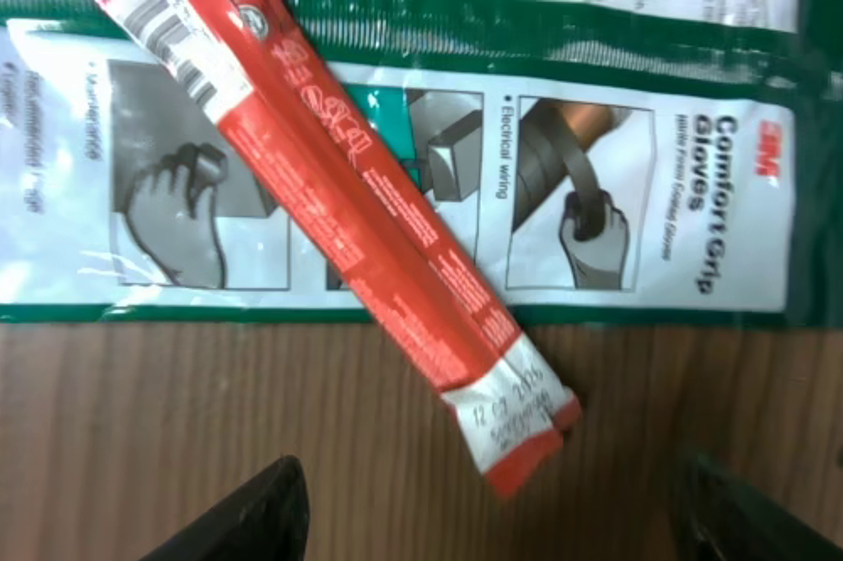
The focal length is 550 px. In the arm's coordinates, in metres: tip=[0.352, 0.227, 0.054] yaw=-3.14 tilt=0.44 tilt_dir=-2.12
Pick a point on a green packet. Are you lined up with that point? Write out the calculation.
Green packet: pixel (712, 118)
Where the gripper would land: (425, 412)
Offset right in the image ≈ 0.077 m
Offset up in the image ≈ 0.083 m
Image right, in the arm's axes = (cos(yaw), sin(yaw)) = (cos(-3.14), sin(-3.14)) = (-1.000, -0.002)
Image up, in the arm's axes = (-sin(yaw), cos(yaw)) = (0.002, -1.000)
Move = offset right · image right + offset up · image up = 0.077 · (-1.000, -0.002) + 0.083 · (0.002, -1.000) = (-0.077, -0.083) m
Goal = tip + move = (0.352, 0.227) + (-0.077, -0.083) = (0.275, 0.144) m
Length of the move = √((-0.077)² + (-0.083)²) = 0.113 m
Lined up (within 0.02 m)? 0.113 ≥ 0.02, so no
